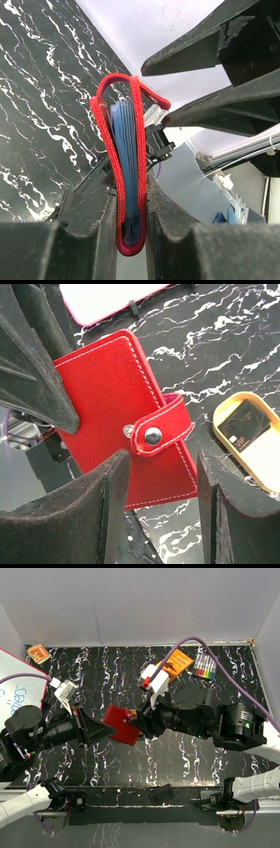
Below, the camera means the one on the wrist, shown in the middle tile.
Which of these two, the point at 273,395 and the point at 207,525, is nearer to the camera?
the point at 207,525

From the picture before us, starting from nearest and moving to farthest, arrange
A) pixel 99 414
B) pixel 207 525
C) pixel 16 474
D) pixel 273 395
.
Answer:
1. pixel 207 525
2. pixel 99 414
3. pixel 273 395
4. pixel 16 474

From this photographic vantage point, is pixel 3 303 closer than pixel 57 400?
Yes

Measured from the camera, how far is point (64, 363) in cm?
16.0

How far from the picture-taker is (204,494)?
0.111 meters

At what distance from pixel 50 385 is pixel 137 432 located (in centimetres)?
5.7

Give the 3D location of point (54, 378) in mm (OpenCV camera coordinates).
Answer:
(-46, -25, 162)

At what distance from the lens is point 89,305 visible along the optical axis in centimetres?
61.7

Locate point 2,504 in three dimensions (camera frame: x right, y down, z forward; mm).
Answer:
(-252, 149, 561)

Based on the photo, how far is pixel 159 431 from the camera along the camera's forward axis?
147mm

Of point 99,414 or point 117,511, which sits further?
point 99,414

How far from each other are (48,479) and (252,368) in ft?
1.496

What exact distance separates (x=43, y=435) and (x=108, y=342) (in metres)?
0.478

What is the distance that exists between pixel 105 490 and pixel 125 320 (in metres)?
0.601

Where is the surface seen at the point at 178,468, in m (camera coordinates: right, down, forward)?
(0.023, 0.026, 0.163)

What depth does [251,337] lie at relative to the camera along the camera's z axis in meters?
0.581

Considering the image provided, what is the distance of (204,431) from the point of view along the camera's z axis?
1.756 feet

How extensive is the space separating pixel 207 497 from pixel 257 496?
0.026 metres

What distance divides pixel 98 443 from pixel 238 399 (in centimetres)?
40.6

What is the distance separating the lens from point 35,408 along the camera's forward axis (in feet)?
0.576

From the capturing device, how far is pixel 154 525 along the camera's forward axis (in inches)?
19.65

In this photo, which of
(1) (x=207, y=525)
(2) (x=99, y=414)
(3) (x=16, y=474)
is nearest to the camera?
(1) (x=207, y=525)

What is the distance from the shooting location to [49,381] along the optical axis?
16.1cm
